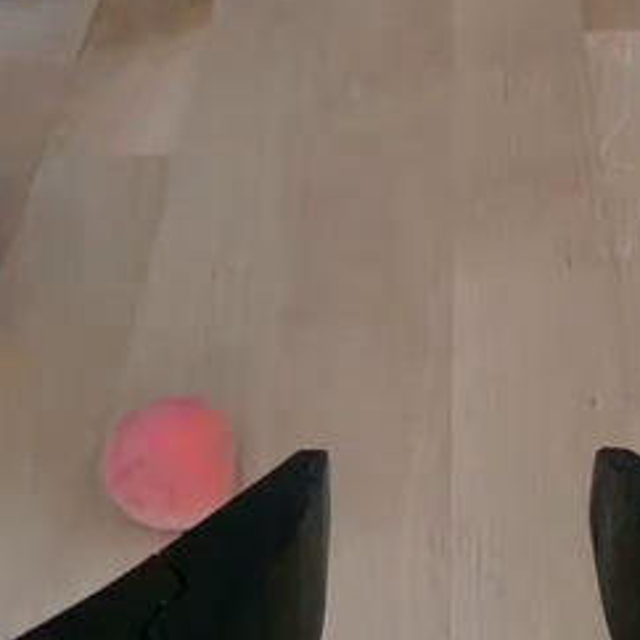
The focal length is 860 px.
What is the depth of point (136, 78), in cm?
31.1
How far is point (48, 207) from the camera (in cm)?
27.9
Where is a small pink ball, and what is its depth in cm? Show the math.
Position in the image: (170, 466)
Opposite edges: (108, 496), (234, 434)
Size in pixels = sqrt((234 - 108)^2 + (496 - 434)^2) = 140 px
Physical size: about 3.4 cm
Distance from the camera = focal length * physical size / size in pixels = 860 * 3.4 / 140 = 20.9 cm
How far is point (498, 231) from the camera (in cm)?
26.1
